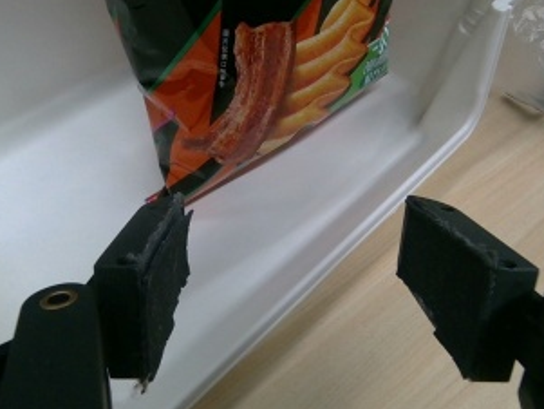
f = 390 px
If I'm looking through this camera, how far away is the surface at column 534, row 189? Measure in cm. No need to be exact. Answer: About 22 centimeters.
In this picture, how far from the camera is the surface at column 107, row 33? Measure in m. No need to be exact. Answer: The depth is 0.25 meters.
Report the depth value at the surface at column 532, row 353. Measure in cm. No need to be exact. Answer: The surface at column 532, row 353 sits about 7 centimeters away.
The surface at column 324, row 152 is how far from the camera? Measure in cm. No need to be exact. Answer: Estimated at 23 centimeters.
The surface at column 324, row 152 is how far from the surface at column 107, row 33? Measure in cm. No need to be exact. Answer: That's roughly 16 centimeters.
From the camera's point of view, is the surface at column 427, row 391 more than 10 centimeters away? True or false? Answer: true
